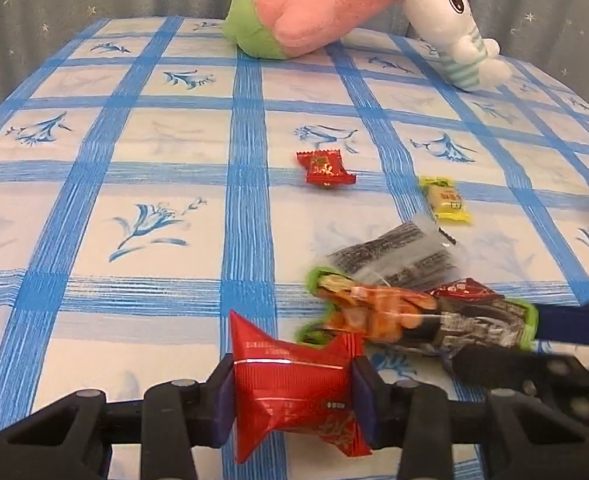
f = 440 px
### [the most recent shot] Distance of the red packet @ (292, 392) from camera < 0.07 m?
No

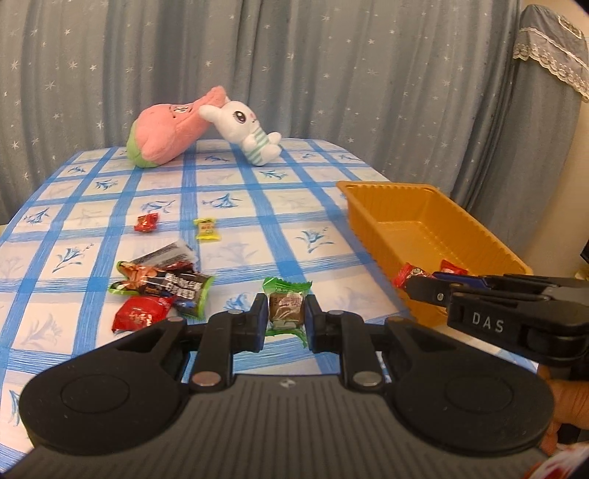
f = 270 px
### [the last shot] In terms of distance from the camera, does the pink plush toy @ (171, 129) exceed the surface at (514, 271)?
Yes

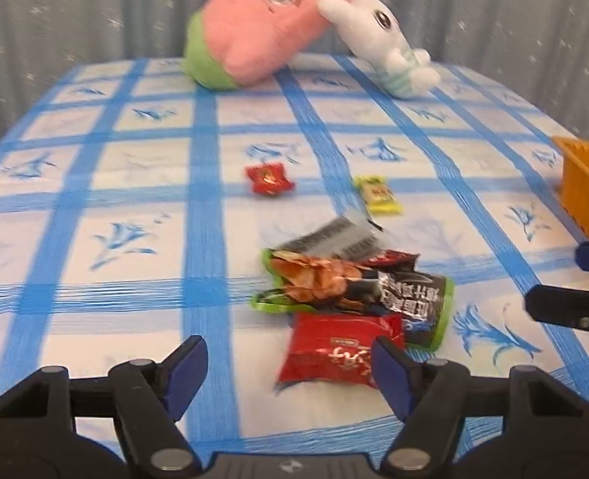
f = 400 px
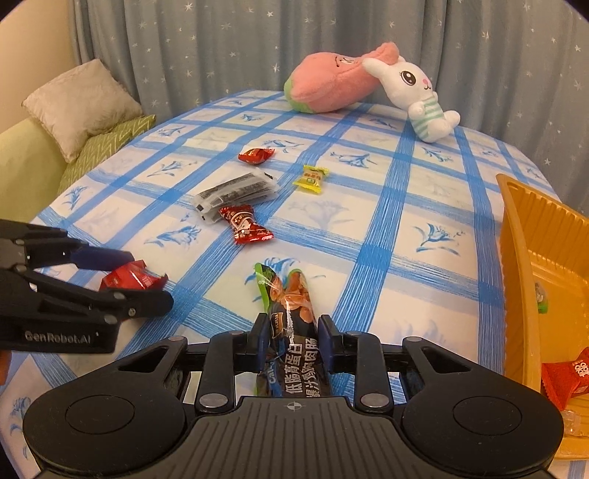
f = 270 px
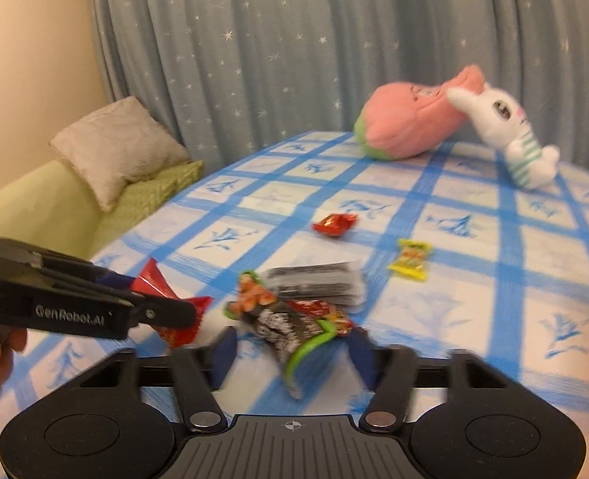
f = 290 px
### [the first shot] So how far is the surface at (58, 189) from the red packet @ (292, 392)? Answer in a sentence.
My estimate is 0.228 m.

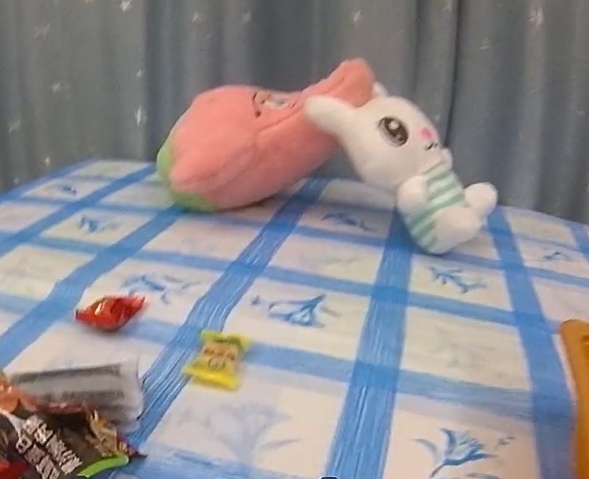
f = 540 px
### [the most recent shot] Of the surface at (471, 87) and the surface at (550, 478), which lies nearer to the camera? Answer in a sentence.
The surface at (550, 478) is closest.

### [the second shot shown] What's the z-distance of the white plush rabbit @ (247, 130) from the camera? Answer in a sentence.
The white plush rabbit @ (247, 130) sits about 0.529 m away.

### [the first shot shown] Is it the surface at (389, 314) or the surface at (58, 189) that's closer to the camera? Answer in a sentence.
That's the surface at (389, 314).

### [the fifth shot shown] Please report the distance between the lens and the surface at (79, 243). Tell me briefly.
Around 0.880 m.

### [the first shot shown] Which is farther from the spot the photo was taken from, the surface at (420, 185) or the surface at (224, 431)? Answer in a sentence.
The surface at (420, 185) lies farther out.

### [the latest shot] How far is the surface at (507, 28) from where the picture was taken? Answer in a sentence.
The depth is 0.646 m.

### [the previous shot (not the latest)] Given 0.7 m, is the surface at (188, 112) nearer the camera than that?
No

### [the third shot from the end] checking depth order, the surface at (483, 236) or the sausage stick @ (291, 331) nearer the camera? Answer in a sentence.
The sausage stick @ (291, 331) is nearer.

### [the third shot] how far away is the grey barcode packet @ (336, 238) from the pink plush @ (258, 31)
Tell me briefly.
Estimated: 0.308 m.

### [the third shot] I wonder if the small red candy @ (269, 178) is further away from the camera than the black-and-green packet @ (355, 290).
Yes

